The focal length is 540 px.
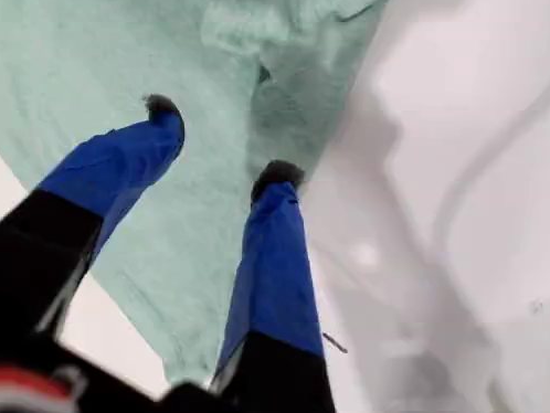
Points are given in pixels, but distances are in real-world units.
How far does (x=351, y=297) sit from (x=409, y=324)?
0.029 meters

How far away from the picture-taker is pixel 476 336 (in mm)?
232

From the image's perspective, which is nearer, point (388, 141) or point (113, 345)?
point (388, 141)

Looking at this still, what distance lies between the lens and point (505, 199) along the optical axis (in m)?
0.211

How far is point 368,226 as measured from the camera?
243 mm

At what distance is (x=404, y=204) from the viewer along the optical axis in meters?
0.231

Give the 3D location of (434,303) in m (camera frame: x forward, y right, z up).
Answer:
(0.238, 0.069, -0.042)

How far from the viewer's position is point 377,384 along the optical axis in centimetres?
26.9

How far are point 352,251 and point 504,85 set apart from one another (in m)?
0.095

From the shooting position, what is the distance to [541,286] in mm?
213

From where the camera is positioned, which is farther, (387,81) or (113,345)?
(113,345)

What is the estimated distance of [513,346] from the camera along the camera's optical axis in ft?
0.740

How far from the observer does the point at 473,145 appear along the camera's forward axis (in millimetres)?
211

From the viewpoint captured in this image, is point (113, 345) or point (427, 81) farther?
point (113, 345)

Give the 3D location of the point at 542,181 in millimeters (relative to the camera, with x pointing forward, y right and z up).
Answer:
(203, 97, 9)

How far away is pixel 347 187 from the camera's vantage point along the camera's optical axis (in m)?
0.241

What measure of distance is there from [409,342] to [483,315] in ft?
0.124

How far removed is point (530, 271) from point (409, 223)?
0.160 feet

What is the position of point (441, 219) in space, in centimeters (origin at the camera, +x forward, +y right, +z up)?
(22.5, 6.8, -0.5)

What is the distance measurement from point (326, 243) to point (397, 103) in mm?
75
